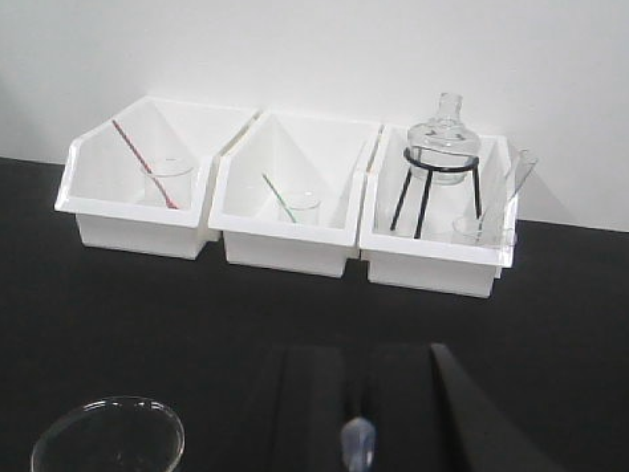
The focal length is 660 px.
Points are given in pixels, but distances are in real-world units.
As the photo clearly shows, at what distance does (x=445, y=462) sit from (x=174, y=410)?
1.509ft

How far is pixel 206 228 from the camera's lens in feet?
2.313

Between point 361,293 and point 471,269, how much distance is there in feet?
0.375

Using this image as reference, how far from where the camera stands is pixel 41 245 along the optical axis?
2.387 feet

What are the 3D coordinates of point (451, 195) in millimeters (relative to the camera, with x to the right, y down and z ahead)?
(147, -43, 691)

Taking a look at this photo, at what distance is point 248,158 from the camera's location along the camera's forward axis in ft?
2.427

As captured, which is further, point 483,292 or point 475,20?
point 475,20

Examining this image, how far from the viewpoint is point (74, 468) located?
37.5 cm

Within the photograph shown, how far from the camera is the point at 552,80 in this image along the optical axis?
2.493ft

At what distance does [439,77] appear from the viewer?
783mm

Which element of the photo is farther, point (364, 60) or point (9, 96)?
point (9, 96)

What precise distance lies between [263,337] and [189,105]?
1.241ft

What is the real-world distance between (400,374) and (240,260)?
2.011 ft

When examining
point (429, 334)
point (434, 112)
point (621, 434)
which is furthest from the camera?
point (434, 112)

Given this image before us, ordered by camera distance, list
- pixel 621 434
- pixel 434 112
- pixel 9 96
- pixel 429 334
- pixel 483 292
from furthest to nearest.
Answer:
pixel 9 96 → pixel 434 112 → pixel 483 292 → pixel 429 334 → pixel 621 434

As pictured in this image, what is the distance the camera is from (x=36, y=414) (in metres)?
0.505

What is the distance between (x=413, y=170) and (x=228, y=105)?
11.38 inches

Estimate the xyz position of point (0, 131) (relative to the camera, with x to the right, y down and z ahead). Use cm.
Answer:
(-42.7, -14.3, 92.5)

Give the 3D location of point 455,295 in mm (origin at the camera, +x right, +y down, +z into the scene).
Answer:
(147, 62, 675)

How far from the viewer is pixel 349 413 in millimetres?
97

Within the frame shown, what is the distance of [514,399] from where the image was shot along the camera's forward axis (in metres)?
0.539

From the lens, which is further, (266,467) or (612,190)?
(612,190)

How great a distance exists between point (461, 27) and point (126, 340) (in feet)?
1.646
